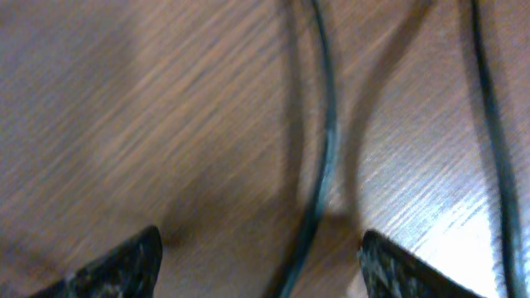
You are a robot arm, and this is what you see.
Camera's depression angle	86 degrees
